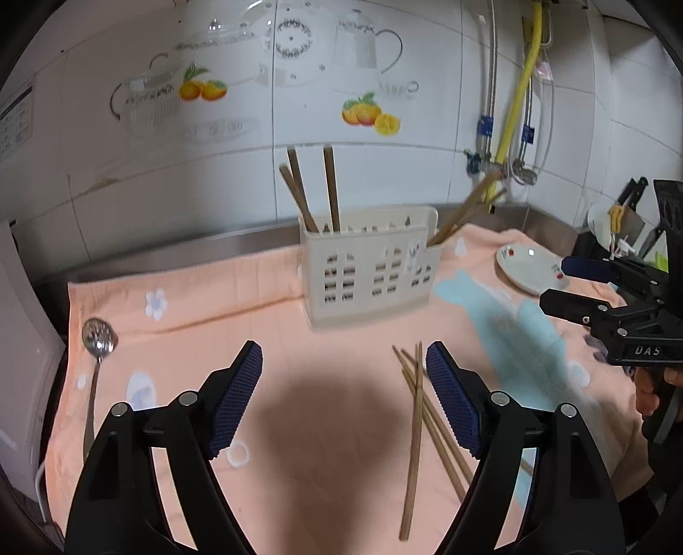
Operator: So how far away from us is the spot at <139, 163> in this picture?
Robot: 24.8 cm
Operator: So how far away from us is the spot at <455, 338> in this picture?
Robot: 33.9 cm
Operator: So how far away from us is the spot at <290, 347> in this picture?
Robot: 32.1 cm
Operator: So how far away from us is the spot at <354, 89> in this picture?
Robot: 30.9 cm
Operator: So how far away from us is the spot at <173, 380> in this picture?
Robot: 25.6 cm
